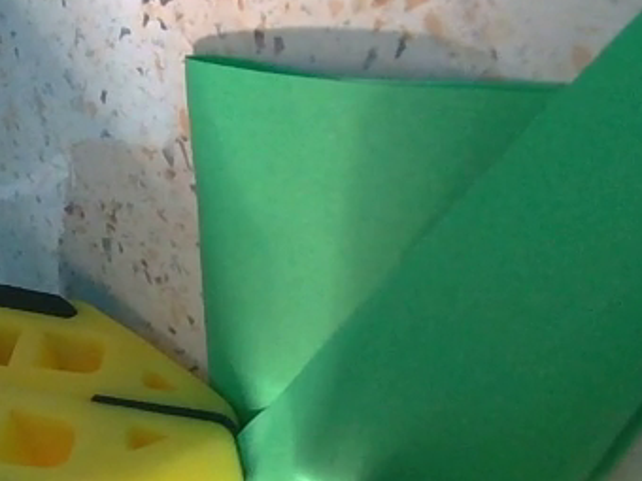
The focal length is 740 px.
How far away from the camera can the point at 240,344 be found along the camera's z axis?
109mm

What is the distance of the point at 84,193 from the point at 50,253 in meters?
0.021

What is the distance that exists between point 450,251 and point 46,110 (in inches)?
3.30

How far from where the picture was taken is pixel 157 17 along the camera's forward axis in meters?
0.104

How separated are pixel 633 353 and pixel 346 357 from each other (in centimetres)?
3.5

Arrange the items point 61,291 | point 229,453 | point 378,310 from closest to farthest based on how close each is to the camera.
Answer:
point 378,310 < point 229,453 < point 61,291

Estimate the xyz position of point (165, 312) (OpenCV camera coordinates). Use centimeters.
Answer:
(-2.6, 1.2, 12.4)

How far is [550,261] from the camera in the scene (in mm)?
73

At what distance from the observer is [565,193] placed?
7.1cm

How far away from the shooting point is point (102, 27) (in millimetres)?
113

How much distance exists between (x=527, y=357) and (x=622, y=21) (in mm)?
33

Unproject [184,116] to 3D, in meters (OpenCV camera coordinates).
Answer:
(-0.020, -0.018, 0.107)

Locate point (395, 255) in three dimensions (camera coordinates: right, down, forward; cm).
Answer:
(0.9, 0.2, 8.7)

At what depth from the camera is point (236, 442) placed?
0.114 metres

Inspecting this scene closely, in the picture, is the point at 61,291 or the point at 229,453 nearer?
the point at 229,453

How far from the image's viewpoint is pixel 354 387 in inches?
3.70

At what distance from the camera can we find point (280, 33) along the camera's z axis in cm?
9.1

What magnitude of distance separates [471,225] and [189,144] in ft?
0.155

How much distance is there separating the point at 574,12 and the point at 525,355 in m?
0.034

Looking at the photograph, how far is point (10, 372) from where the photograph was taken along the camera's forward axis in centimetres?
10.7

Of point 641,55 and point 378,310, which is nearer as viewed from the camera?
point 641,55

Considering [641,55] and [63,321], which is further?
[63,321]

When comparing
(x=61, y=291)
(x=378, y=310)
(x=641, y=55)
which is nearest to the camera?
(x=641, y=55)
